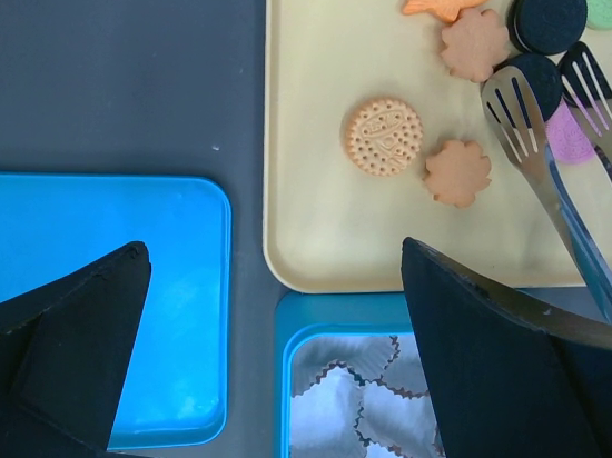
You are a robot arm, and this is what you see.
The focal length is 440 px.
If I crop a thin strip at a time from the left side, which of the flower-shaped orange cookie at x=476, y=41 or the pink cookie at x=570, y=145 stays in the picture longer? the pink cookie
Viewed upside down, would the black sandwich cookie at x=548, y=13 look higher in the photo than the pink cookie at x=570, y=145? no
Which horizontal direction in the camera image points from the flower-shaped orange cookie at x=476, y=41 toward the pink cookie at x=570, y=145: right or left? right
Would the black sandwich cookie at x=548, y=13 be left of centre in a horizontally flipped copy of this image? yes
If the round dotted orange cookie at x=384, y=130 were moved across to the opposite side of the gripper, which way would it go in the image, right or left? left
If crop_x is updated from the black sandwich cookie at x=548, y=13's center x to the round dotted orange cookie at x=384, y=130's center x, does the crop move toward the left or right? left
